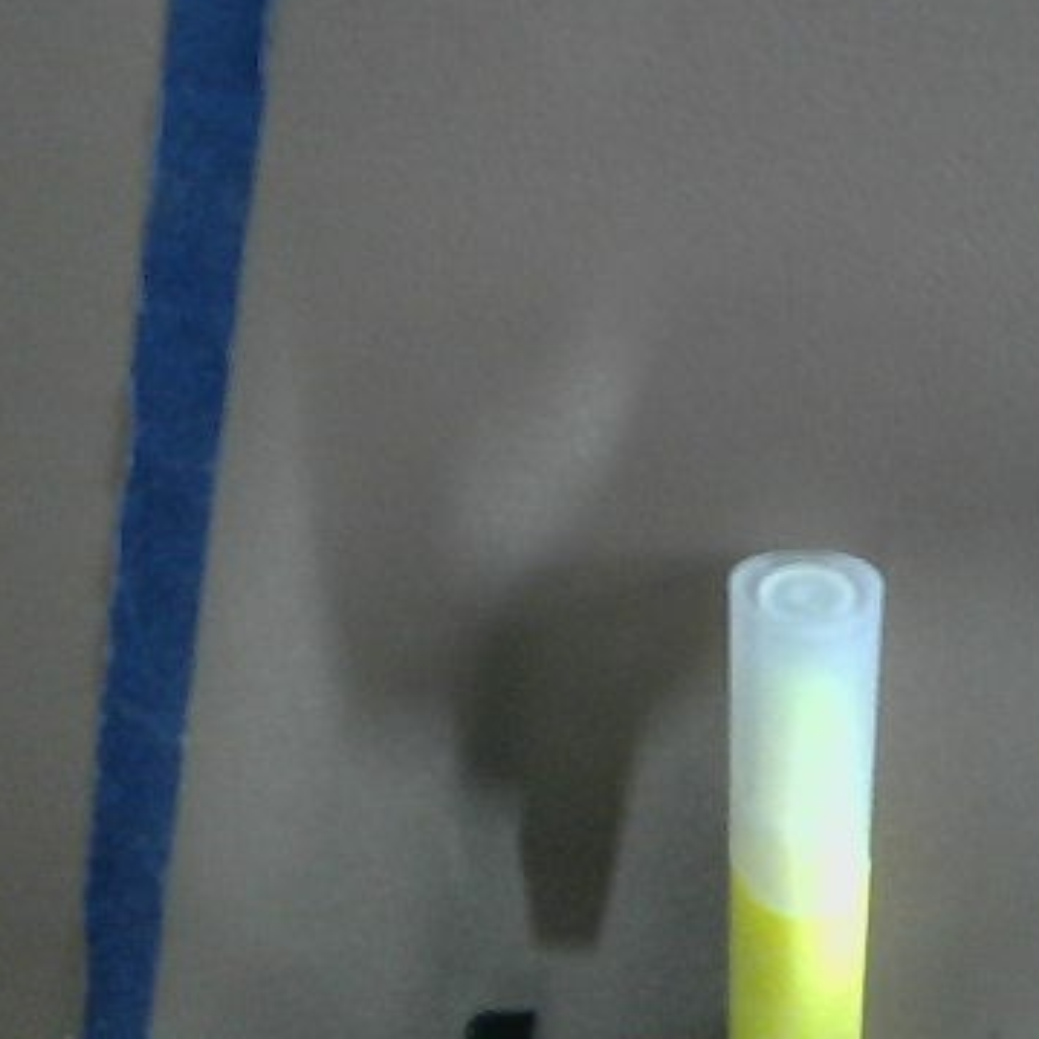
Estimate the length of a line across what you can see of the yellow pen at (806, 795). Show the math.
Actual size ~ 1.5 cm
Edges: (730, 795), (872, 795)
Size in pixels = 872 - 730 = 142 px
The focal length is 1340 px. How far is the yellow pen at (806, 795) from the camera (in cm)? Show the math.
Depth = focal length * actual size / size in pixels = 1340 * 1.5 / 142 = 14.2 cm
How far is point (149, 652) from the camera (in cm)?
15.1
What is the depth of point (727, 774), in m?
0.154
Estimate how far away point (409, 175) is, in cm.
13.0
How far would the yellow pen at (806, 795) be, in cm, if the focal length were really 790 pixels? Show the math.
Depth = focal length * actual size / size in pixels = 790 * 1.5 / 142 = 8.3 cm
